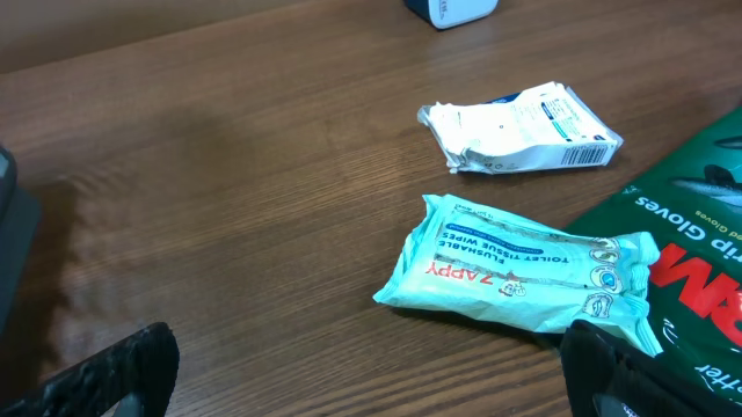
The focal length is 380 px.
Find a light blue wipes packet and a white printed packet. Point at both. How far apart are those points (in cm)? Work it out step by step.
Light blue wipes packet: pixel (490, 266), depth ≈ 18.1 cm
White printed packet: pixel (535, 131), depth ≈ 26.3 cm
Offset across the image ≈ 10.0 cm
Depth offset = 26.3 - 18.1 = 8.2 cm
Total distance = sqrt(offset across the image^2 + depth offset^2) = sqrt(10.0^2 + 8.2^2) = 12.9 cm
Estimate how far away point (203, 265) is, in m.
0.243
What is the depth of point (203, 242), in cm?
25.6
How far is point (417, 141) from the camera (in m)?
0.300
